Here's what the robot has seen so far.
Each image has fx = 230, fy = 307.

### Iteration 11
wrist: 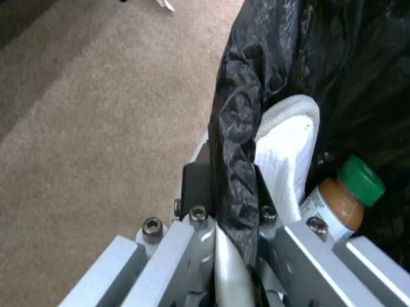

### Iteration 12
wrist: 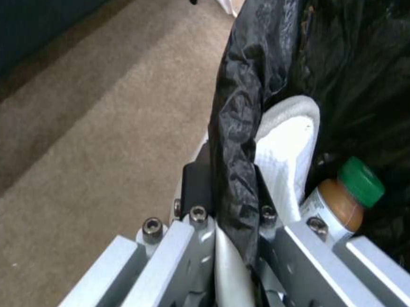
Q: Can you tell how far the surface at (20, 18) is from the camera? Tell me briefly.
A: The surface at (20, 18) is at a depth of 27.1 centimetres.
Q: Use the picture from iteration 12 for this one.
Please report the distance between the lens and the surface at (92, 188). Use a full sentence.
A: Measured from the camera, the surface at (92, 188) is 42.7 centimetres away.
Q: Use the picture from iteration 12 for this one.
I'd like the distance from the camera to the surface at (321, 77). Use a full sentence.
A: From the lens, the surface at (321, 77) is about 16.6 centimetres away.
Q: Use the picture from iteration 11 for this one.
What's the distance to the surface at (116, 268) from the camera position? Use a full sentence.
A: Along the camera's viewing axis, the surface at (116, 268) is 7.4 centimetres out.
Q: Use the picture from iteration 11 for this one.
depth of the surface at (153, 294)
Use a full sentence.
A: The surface at (153, 294) appears at a camera distance of 6.5 centimetres.
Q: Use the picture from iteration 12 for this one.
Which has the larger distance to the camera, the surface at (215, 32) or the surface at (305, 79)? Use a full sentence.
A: Ranking the surface at (215, 32) and the surface at (305, 79) by depth, the farther comes out as the surface at (215, 32).
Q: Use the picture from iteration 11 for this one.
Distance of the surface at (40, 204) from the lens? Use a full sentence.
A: Looking through the camera, the surface at (40, 204) is about 39.5 centimetres away.
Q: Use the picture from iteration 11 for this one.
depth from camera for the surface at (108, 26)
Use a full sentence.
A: The z-distance from the camera to the surface at (108, 26) is 61.2 centimetres.
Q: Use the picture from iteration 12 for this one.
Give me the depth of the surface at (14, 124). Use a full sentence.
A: The camera is separated from the surface at (14, 124) by 42.4 centimetres.
